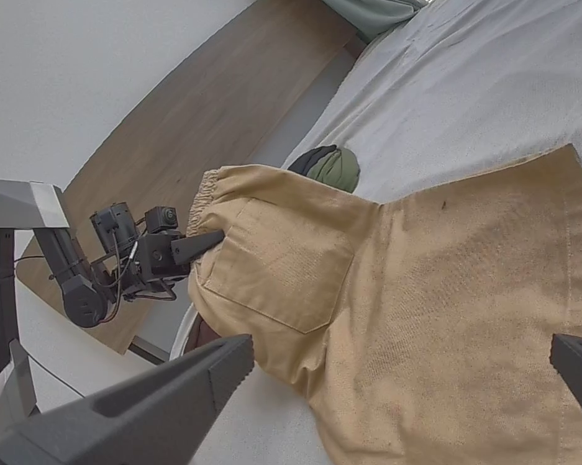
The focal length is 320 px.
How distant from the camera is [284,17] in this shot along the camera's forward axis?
1.144 meters

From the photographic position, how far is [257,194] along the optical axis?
1.259ft

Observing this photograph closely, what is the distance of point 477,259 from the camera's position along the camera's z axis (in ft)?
0.714

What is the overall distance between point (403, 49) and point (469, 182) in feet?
2.252

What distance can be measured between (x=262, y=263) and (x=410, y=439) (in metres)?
0.215

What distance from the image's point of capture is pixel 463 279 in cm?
22.3

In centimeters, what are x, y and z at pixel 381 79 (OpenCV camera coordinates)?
(21.2, -38.5, 73.3)

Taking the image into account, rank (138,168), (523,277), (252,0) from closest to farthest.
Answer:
(523,277) < (138,168) < (252,0)

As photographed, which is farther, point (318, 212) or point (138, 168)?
point (138, 168)

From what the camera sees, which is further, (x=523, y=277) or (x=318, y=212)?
(x=318, y=212)

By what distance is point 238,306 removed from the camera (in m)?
0.337

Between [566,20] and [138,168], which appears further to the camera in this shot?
[138,168]

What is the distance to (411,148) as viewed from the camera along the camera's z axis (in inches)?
15.96

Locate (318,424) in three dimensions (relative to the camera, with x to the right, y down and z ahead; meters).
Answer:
(0.015, 0.174, 0.278)

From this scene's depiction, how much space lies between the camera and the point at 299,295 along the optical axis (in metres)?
0.343

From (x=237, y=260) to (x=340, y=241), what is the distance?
114mm

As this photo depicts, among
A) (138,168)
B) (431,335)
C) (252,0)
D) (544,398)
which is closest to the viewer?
(544,398)

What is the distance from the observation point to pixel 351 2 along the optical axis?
1.056 metres

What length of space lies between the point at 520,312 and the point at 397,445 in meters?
0.125

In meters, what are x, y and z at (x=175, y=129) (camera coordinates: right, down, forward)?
(-0.378, -0.309, 1.011)

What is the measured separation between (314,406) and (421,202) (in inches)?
8.88

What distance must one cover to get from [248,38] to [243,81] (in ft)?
0.601

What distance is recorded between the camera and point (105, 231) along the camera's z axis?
1.302 ft
